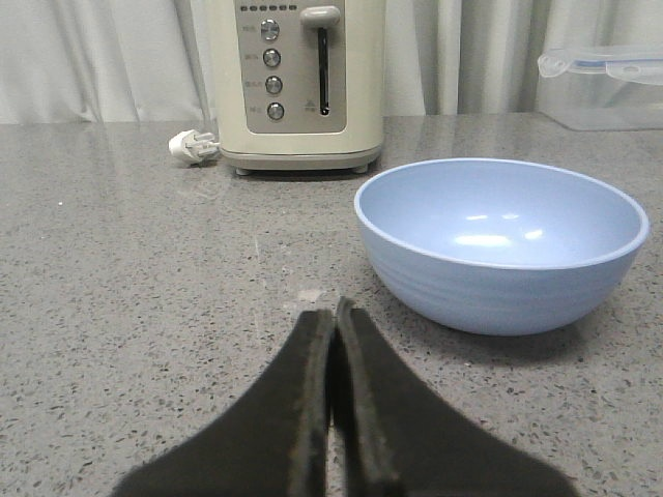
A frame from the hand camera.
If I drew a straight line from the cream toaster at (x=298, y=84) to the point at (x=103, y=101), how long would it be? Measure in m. 0.383 m.
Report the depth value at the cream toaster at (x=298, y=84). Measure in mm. 403 mm.
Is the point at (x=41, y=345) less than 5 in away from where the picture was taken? No.
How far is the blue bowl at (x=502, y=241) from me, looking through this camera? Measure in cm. 30.1 cm.
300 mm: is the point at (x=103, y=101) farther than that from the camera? Yes.
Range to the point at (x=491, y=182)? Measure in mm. 306 mm.
